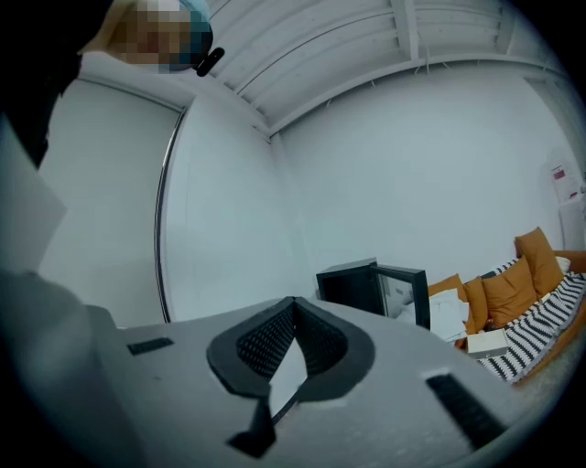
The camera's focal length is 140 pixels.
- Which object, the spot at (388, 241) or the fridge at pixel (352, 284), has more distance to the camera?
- the spot at (388, 241)
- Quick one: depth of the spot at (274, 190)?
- 142.2cm
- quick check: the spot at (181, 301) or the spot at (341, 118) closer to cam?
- the spot at (181, 301)
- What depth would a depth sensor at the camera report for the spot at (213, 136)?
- 90.4cm
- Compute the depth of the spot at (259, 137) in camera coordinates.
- 150.4cm
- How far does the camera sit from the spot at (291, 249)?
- 135.6cm
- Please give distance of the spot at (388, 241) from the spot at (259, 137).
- 180.9cm
